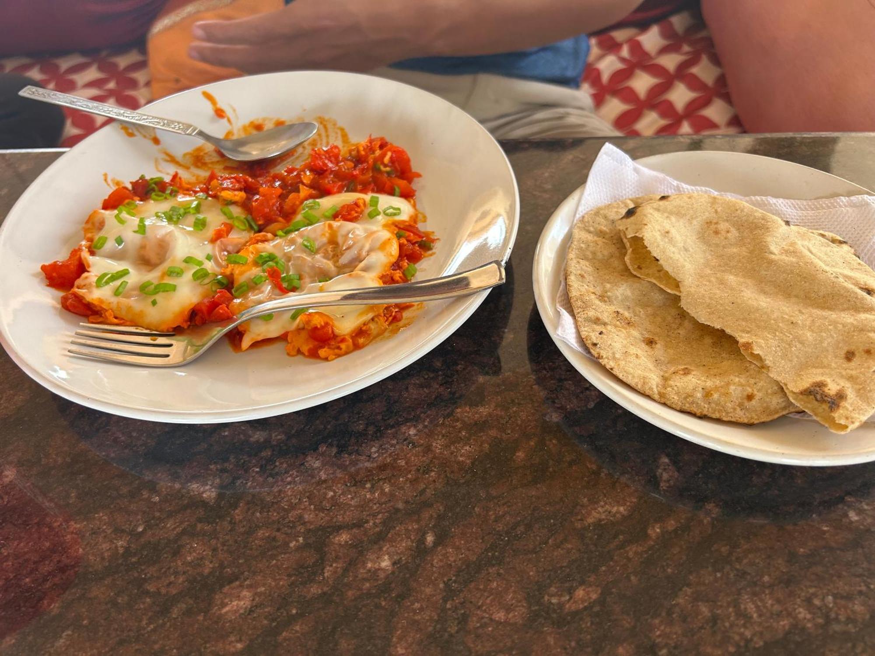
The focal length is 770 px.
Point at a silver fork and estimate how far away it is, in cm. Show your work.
Position in the image: (202, 337)
Opposite edges: (72, 351), (503, 271)
Size in pixels = sqrt((503 - 72)**2 + (351 - 271)**2) = 438 px
True size ~ 18.4 cm
Distance from the camera = focal length * true size / size in pixels = 770 * 18.4 / 438 = 32.3 cm
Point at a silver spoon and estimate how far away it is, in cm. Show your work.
Position in the image: (225, 146)
Opposite edges: (18, 93), (304, 141)
Size in pixels = sqrt((304 - 18)**2 + (141 - 93)**2) = 290 px
True size ~ 16.5 cm
Distance from the camera = focal length * true size / size in pixels = 770 * 16.5 / 290 = 43.8 cm
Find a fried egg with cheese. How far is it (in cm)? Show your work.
Position in the image: (321, 262)
Opposite edges: (235, 313), (412, 206)
Size in pixels = sqrt((412 - 235)**2 + (313 - 206)**2) = 207 px
True size ~ 9.6 cm
Distance from the camera = focal length * true size / size in pixels = 770 * 9.6 / 207 = 35.7 cm
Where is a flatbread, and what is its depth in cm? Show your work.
Position in the image: (658, 332)
Opposite edges: (568, 248), (757, 421)
Size in pixels = sqrt((757 - 568)**2 + (421 - 248)**2) = 256 px
True size ~ 9.9 cm
Distance from the camera = focal length * true size / size in pixels = 770 * 9.9 / 256 = 29.8 cm
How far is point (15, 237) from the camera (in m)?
0.366
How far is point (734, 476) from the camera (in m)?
0.287
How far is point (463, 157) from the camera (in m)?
0.390
